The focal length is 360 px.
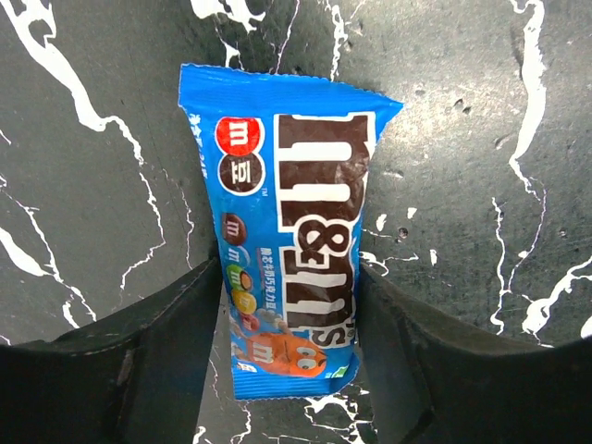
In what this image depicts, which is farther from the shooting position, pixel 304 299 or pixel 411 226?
pixel 411 226

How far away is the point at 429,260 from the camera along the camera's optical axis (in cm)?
14.8

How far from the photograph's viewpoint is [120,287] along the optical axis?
154 mm

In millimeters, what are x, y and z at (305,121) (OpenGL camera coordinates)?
(4, 27, -96)

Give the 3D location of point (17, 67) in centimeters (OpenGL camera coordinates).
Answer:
(-8.5, 4.9, -11.3)

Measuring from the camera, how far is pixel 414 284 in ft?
0.506

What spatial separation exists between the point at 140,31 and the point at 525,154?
0.439ft

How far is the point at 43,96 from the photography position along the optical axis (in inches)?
4.59

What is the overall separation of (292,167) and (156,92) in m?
0.054

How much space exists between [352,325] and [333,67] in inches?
3.43

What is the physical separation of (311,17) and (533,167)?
0.094 m

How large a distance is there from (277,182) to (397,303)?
0.152ft

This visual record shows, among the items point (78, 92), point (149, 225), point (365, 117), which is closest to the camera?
point (365, 117)

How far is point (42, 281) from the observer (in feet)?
0.502

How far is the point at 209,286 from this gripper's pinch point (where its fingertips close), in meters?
0.034

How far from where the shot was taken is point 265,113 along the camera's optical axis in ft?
0.311

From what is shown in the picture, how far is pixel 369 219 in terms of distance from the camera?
0.457 ft

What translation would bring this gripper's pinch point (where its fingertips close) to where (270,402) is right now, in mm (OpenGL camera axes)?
(-8, -76, -43)

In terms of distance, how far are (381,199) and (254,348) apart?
7.2 centimetres

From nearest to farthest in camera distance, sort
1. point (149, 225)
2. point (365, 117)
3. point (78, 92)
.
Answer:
point (365, 117)
point (78, 92)
point (149, 225)

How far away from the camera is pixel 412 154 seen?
5.00 inches

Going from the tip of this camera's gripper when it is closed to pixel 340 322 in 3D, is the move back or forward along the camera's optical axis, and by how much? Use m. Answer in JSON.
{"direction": "back", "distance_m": 0.023}

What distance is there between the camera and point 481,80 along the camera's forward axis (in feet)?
0.377

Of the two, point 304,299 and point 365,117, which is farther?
point 304,299

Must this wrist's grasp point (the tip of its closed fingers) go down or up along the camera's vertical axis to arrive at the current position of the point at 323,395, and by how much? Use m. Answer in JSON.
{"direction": "down", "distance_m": 0.051}

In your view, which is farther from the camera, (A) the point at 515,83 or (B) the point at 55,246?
(B) the point at 55,246

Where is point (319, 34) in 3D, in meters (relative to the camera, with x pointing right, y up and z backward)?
(0.009, 0.057, -0.109)
